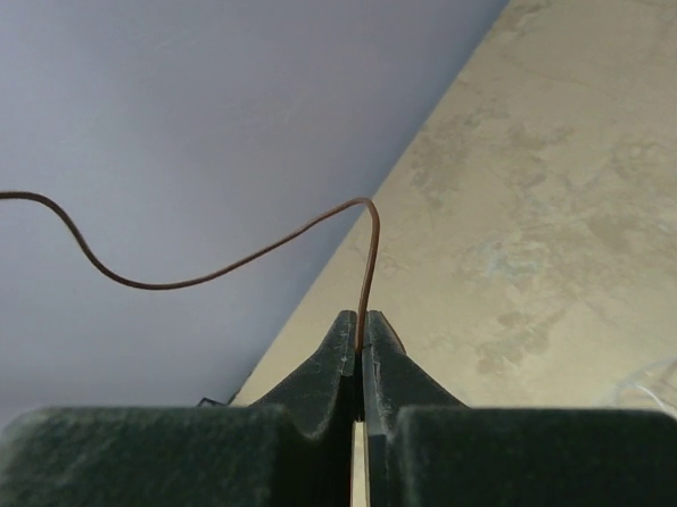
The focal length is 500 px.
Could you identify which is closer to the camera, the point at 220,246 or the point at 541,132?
the point at 541,132

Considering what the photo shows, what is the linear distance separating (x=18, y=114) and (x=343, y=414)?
1.757 ft

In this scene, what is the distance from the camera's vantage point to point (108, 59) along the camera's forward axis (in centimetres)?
49.3

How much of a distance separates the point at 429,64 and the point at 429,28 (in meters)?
0.039

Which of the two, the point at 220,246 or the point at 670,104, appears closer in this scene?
the point at 670,104

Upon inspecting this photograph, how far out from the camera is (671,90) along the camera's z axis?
1.086 ft

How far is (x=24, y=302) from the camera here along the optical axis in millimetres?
557

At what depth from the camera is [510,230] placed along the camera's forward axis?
39.1 cm

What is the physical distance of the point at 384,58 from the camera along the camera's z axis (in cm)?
57.8

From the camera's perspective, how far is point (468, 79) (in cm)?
54.0

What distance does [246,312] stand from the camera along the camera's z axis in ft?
2.138

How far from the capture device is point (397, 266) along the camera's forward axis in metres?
0.488

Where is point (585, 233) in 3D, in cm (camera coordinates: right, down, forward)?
(17.1, -1.4, 33.4)

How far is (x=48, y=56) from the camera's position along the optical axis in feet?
1.563

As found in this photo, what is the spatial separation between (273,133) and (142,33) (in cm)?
16.0

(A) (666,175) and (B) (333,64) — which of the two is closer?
(A) (666,175)

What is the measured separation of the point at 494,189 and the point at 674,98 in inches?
5.76

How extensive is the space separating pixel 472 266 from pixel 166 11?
381 millimetres

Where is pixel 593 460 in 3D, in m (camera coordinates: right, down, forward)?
(0.017, 0.013, 0.031)

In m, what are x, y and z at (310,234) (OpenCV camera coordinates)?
(-0.036, -0.024, 0.636)

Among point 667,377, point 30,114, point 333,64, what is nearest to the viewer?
point 667,377

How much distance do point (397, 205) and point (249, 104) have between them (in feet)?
0.644

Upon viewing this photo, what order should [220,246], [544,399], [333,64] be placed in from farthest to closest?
1. [220,246]
2. [333,64]
3. [544,399]
